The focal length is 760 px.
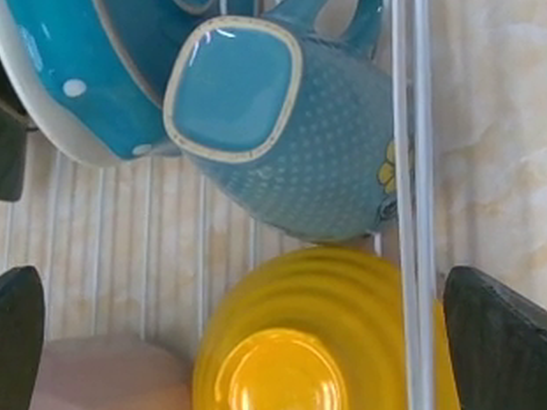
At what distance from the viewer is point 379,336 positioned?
0.959 ft

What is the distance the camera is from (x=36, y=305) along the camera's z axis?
14.4 centimetres

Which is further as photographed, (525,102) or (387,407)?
(525,102)

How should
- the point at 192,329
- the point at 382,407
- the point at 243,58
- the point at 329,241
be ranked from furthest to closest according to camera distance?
the point at 192,329 → the point at 329,241 → the point at 382,407 → the point at 243,58

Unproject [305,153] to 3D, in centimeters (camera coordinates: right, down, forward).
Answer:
(1.0, -1.7, 25.7)

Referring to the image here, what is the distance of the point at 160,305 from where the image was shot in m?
0.40

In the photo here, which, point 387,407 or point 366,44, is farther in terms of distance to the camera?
point 366,44

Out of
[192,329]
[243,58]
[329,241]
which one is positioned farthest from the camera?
[192,329]

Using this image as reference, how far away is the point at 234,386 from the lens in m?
0.30

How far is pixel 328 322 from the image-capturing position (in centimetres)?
29.5

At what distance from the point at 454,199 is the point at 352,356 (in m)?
0.10

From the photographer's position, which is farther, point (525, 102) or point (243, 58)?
point (525, 102)

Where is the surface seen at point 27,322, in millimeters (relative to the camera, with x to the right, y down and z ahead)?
(-44, 21, 135)

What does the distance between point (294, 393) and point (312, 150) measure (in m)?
0.09

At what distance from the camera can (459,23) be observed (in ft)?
1.18

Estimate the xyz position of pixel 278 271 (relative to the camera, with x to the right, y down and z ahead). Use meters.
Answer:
(0.002, 0.028, 0.329)

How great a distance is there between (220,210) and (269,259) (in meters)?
0.06

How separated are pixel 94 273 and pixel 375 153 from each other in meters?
0.20

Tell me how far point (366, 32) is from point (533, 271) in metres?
0.13

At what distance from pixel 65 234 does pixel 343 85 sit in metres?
0.23

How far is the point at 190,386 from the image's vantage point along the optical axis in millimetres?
359

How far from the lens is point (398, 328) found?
0.972ft

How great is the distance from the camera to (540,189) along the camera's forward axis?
0.33 m
